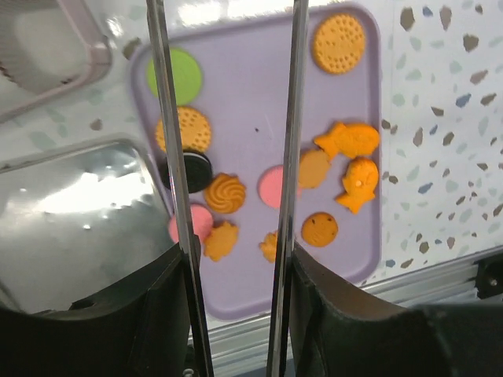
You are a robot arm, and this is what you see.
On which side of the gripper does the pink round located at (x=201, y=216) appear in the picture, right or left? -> left
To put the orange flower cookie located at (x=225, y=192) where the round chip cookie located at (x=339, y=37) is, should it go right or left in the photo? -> right
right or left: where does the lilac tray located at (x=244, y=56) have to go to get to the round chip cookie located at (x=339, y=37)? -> right
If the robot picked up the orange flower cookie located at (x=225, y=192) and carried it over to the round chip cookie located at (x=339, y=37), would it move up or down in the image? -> up
